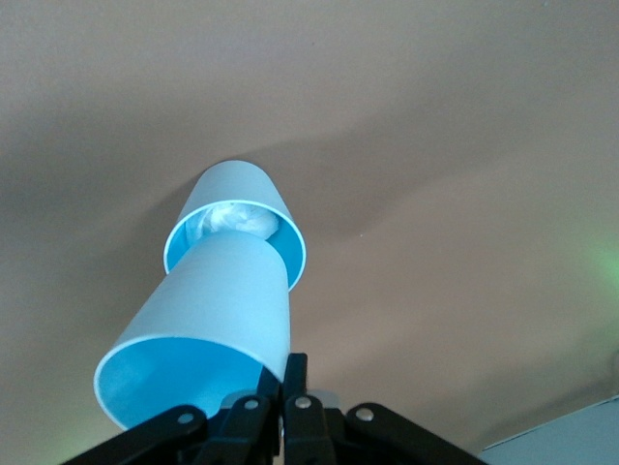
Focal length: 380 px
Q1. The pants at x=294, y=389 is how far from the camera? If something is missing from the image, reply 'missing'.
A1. missing

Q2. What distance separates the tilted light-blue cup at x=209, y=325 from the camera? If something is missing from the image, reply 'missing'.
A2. Roughly 131 mm from the viewpoint.

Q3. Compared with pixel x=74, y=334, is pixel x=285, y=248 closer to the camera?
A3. yes

